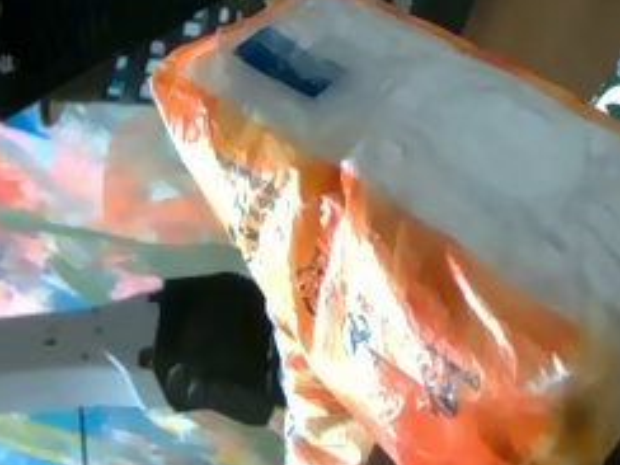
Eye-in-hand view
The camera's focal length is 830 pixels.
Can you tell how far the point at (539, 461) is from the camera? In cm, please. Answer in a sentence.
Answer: From the lens, the point at (539, 461) is about 6.4 centimetres away.
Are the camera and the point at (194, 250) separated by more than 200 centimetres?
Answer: No
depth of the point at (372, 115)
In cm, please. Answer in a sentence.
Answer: The depth of the point at (372, 115) is 8.0 centimetres.
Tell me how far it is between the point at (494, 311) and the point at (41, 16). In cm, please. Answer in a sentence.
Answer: The point at (494, 311) and the point at (41, 16) sit about 29.8 centimetres from each other.
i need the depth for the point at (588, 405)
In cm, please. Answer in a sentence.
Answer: The camera is separated from the point at (588, 405) by 6.1 centimetres.
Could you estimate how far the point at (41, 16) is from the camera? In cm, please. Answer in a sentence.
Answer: The z-distance from the camera to the point at (41, 16) is 32.6 centimetres.
